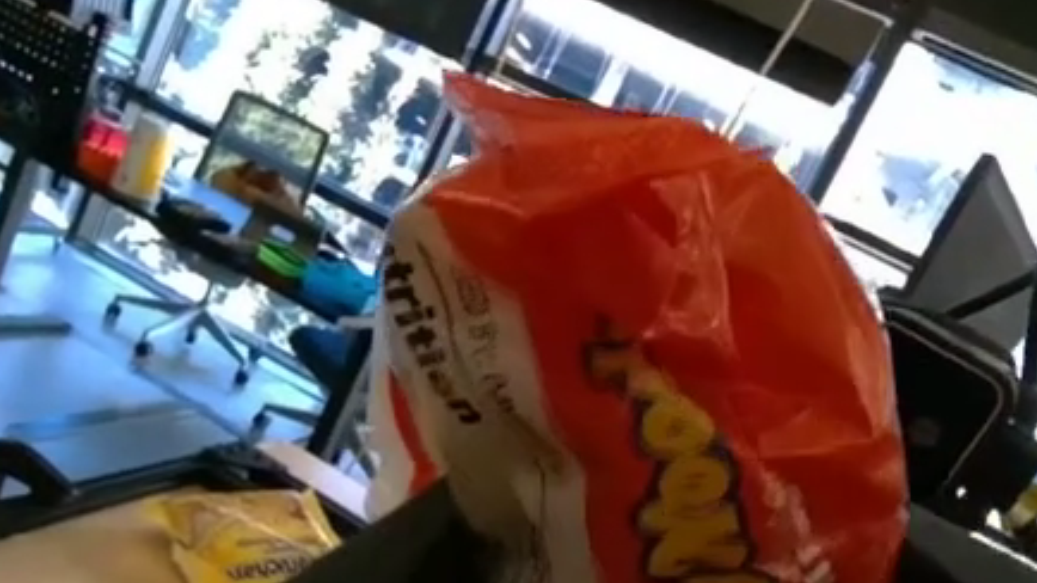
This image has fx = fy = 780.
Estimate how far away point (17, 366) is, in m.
2.70
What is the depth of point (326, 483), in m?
0.81
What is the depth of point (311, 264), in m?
2.19
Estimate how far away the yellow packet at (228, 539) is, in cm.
66.9
